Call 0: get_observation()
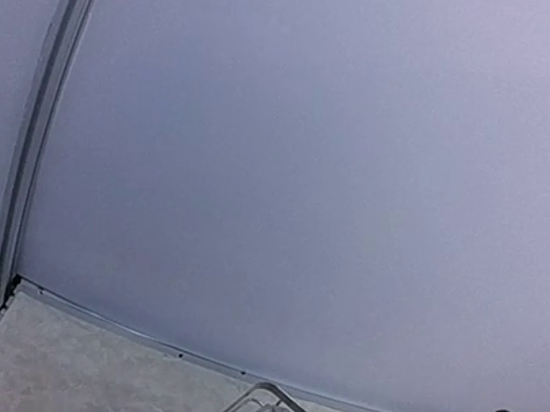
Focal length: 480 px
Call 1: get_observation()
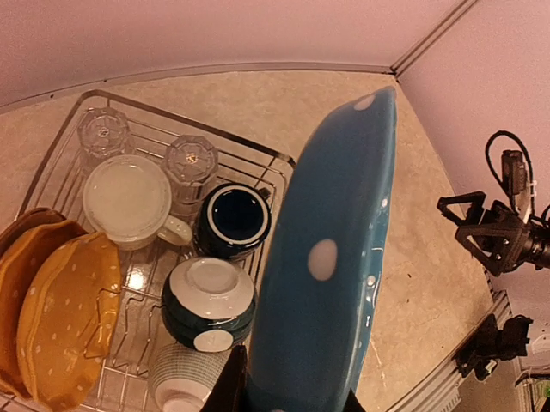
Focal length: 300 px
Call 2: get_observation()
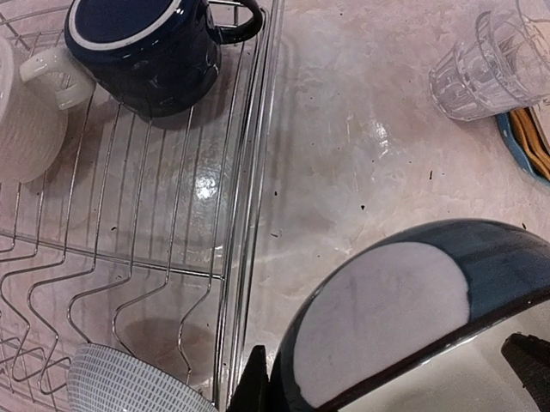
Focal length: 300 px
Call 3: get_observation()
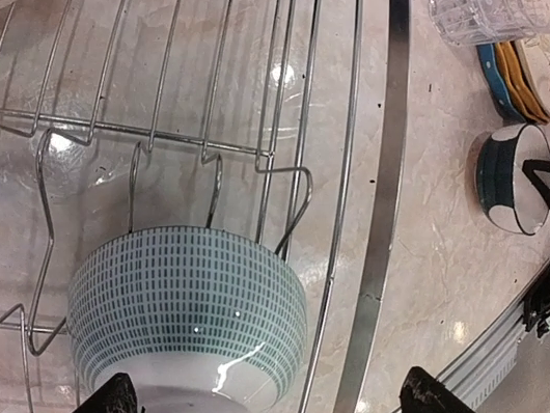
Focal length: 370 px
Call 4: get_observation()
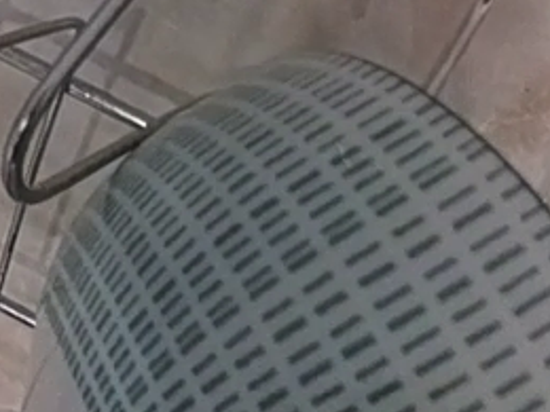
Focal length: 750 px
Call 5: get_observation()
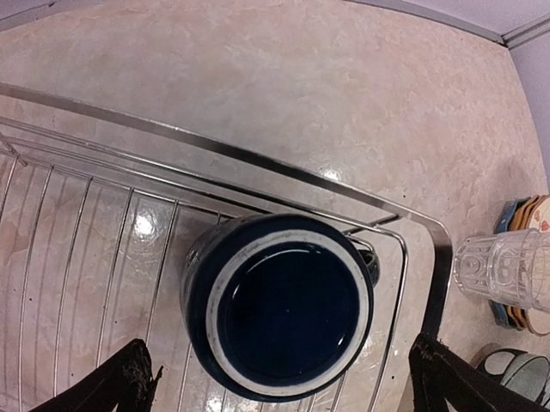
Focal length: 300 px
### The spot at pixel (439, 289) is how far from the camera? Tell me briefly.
Somewhere near 146 mm.

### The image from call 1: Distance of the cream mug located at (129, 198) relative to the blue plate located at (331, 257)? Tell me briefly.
Close to 292 mm.

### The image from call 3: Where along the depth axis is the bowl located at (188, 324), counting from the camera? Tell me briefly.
Close to 111 mm.

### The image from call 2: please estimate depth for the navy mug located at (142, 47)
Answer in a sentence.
The camera is 121 mm from the navy mug located at (142, 47).

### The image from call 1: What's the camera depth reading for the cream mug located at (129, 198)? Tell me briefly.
Estimated at 298 mm.

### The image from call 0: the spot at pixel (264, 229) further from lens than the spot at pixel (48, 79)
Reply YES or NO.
YES

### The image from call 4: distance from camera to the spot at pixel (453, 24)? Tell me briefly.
About 150 mm.

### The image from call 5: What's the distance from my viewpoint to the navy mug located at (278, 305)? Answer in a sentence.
The depth is 116 mm.

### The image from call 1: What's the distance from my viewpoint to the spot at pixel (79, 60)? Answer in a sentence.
The spot at pixel (79, 60) sits about 387 mm away.

